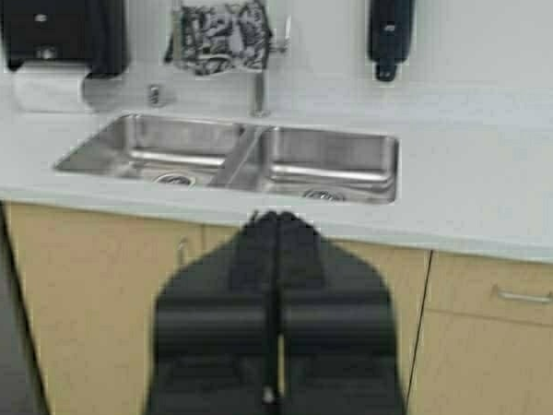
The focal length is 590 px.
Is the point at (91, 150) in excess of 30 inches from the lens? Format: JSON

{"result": true}

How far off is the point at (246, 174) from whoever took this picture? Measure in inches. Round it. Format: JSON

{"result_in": 52}

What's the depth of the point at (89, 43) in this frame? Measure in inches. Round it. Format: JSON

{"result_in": 55}

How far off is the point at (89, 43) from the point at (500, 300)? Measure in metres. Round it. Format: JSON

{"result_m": 1.06}

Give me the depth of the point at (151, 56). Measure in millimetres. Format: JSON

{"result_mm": 1560}

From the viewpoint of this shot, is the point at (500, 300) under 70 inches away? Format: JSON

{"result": true}

